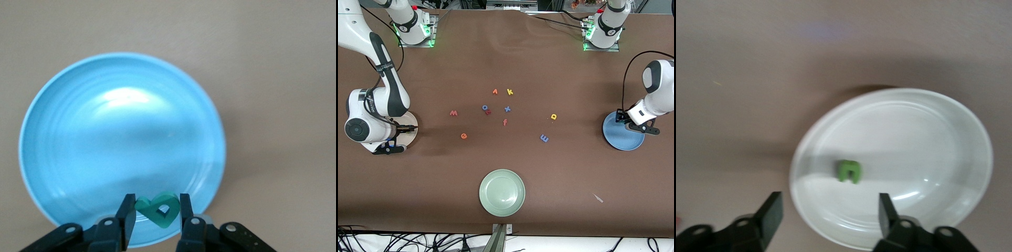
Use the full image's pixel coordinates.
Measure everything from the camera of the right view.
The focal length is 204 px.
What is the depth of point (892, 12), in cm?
16.1
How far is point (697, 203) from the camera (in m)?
0.229
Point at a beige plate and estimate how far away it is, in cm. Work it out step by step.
Position in the image: (928, 136)
Edges: (791, 193), (989, 138)
Span in the image = sqrt((989 - 791)**2 + (193 - 138)**2) = 205 px
Actual span ~ 19.2 cm
Distance = focal length * actual span / span in the image = 204 * 19.2 / 205 = 19.1 cm
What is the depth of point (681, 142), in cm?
19.8
